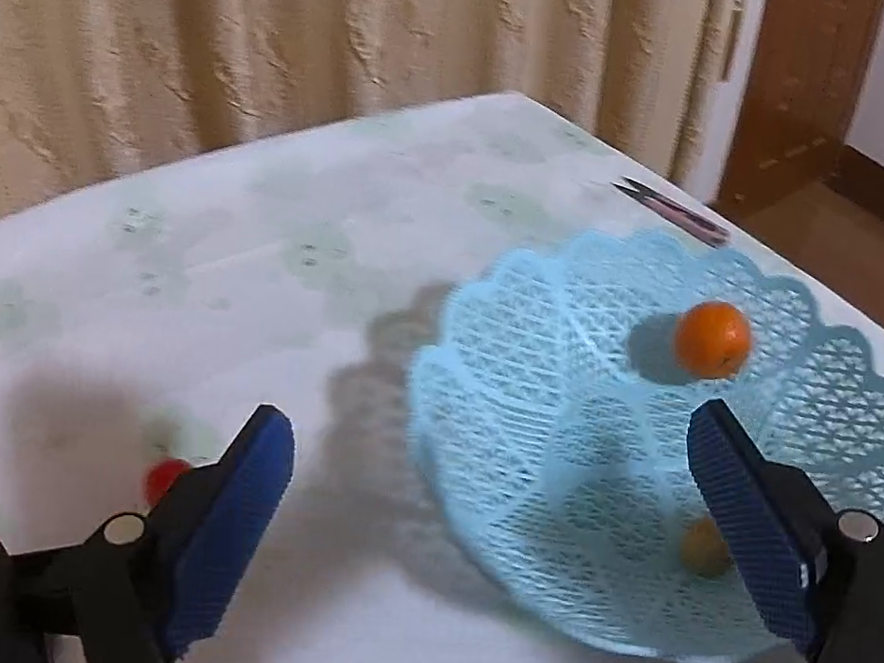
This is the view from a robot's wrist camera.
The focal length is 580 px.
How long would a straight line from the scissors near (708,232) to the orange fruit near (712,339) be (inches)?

6.2 inches.

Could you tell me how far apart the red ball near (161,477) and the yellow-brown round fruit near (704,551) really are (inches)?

8.6 inches.

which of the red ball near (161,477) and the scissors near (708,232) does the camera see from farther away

The scissors.

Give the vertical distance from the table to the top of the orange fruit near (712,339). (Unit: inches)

1.8 inches.

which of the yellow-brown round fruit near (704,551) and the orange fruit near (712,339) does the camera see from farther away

The orange fruit.

